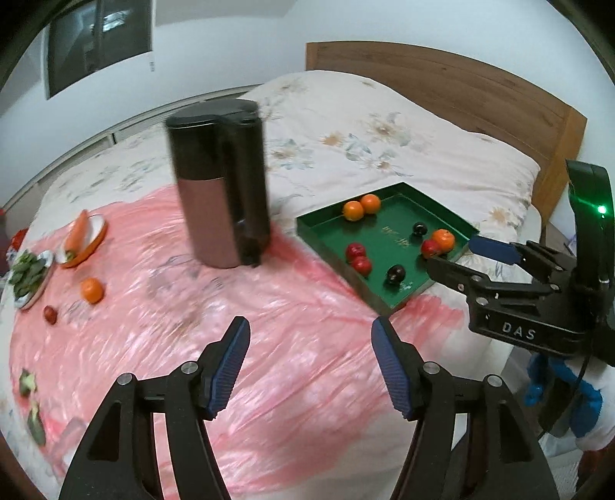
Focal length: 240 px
How far is the point at [288, 444] beyond the point at [427, 366] as seen from the camera?
Answer: Depth difference is 10.2 cm.
Give the depth of the point at [293, 437] relative to the camera.
Answer: Its depth is about 18.1 cm.
Which is farther away in this picture, the point at [260, 156] or the point at [463, 176]?
Answer: The point at [463, 176].
The point at [340, 305] — depth?
Answer: Around 29.8 cm.
How far away does the point at [218, 241] sit from the point where this was shot?
Answer: It's about 33.0 cm away.
The point at [218, 241] from the point at [463, 176], distance?
Answer: ~66.0 cm
